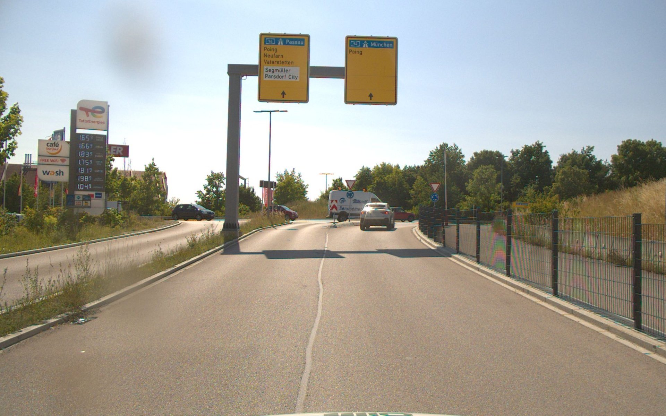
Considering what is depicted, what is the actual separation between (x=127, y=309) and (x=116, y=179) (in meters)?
27.5

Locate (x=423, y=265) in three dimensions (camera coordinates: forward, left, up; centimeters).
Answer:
(1430, -217, -147)

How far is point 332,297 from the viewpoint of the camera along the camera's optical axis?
939 cm

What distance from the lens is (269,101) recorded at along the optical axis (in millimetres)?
25354

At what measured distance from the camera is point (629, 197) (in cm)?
2584

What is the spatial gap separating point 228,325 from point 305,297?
226cm

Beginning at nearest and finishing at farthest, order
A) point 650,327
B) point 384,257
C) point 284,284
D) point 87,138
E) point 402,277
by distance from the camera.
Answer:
1. point 650,327
2. point 284,284
3. point 402,277
4. point 384,257
5. point 87,138

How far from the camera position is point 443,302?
29.1 ft

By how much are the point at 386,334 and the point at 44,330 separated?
423 cm

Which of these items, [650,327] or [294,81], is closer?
[650,327]

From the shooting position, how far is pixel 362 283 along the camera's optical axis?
11186mm

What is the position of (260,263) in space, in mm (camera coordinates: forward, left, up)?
(15072, 2090, -1509)

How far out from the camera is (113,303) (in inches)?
365

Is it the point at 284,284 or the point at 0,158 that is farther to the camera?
the point at 0,158

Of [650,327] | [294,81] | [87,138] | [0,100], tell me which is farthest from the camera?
[87,138]

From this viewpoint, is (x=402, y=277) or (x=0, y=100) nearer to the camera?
(x=402, y=277)

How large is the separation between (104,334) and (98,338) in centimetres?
25

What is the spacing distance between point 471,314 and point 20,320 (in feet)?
19.5

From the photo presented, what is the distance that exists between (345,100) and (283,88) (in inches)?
113

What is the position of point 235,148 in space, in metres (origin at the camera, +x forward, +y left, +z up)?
(25.44, 4.67, 2.44)

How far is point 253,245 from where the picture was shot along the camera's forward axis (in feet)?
69.8

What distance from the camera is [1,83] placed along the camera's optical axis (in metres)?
17.7

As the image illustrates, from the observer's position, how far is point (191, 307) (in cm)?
871
